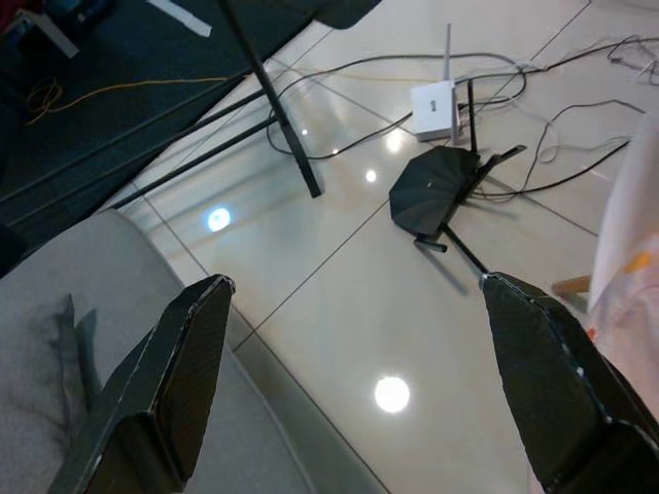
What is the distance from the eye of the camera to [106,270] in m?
0.560

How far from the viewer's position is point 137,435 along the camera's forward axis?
0.213 ft

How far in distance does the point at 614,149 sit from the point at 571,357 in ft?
3.047

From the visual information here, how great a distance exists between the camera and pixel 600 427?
0.211 feet

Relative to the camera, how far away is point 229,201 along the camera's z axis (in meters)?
1.127

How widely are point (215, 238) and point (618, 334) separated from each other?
3.024ft

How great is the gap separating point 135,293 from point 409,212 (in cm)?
56.2

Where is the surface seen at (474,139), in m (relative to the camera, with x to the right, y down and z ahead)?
(0.306, -0.233, 0.920)

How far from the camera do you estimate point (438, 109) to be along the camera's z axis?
97.8 cm

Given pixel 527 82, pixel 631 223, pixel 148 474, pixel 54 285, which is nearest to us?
pixel 148 474

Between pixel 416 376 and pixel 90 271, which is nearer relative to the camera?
pixel 90 271

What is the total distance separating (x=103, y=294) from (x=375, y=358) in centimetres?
47.9

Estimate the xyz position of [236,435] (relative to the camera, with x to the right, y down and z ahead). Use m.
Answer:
(-0.092, 0.180, 0.399)

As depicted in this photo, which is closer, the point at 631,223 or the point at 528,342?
the point at 528,342

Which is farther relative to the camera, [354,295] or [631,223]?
[354,295]

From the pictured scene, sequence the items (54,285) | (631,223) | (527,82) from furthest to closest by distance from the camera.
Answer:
(527,82)
(54,285)
(631,223)

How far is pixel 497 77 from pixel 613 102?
258 mm

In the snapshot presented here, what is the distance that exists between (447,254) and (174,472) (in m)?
0.816

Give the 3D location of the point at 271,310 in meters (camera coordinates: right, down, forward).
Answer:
(-0.134, 0.138, 0.912)

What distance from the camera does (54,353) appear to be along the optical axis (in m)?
0.460

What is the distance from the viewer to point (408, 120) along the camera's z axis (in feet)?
3.479

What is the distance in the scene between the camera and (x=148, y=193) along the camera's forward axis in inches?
49.17

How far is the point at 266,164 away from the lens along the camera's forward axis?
1.156 metres
